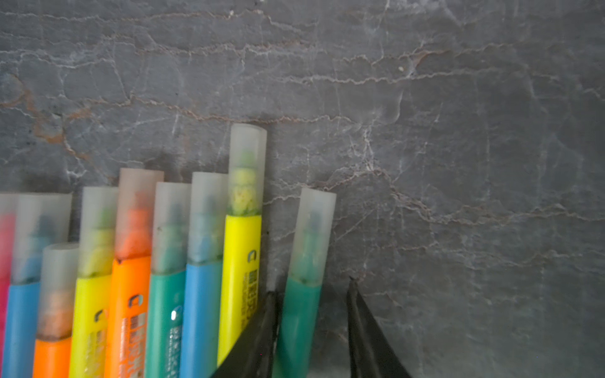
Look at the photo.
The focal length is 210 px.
<question>Camera-to-outermost teal pen seen at x=299, y=320 range, in inches? Round it. Just the number.</question>
<answer>3</answer>
<question>does the spot at pixel x=378, y=322 sit further than 3 inches away from the lens</question>
<answer>Yes</answer>
<question>Camera distance of the spot at pixel x=111, y=287, in inches? Round it. Just the number.</question>
<answer>4</answer>
<question>Estimate the distance from the camera to the spot at pixel x=221, y=39. (in inches) Round it. Just the number.</question>
<answer>4</answer>
<question>Are the camera and the spot at pixel x=393, y=151 separated by more than 2 inches?</question>
<answer>Yes</answer>
